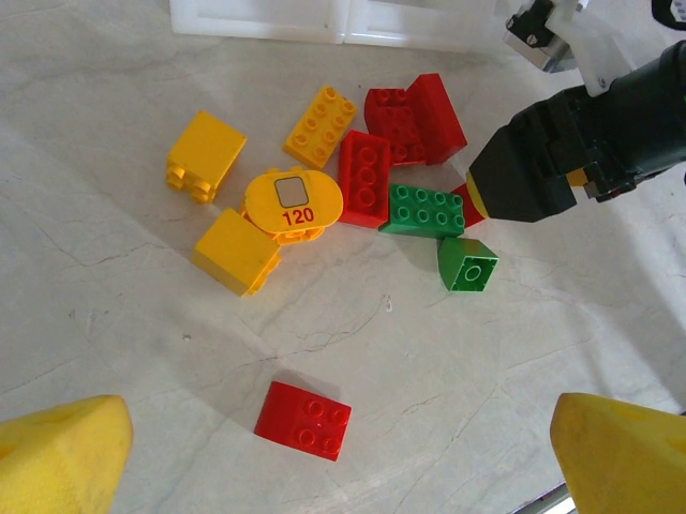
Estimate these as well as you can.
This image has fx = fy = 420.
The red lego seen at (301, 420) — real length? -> Around 5.0 cm
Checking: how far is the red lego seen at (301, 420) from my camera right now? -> Around 24.1 cm
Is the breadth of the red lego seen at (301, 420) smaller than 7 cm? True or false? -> True
